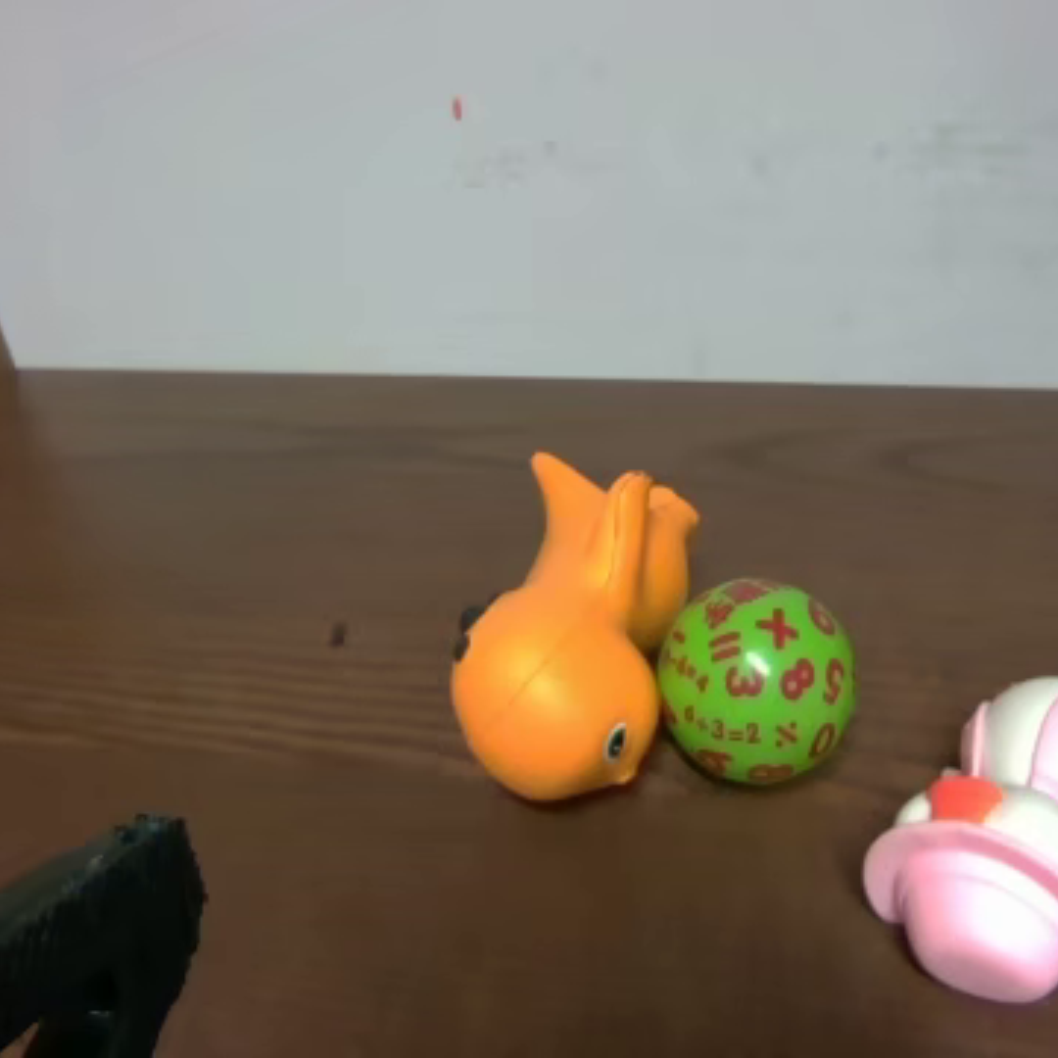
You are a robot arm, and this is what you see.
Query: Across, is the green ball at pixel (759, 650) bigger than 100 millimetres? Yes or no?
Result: No
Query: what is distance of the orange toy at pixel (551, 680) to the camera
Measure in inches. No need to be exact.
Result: 12 inches
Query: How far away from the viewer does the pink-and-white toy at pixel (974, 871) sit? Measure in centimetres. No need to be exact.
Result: 24 centimetres
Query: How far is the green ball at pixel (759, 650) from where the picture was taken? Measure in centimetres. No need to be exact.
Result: 30 centimetres
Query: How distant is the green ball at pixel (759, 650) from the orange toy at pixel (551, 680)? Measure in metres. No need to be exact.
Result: 0.07 metres
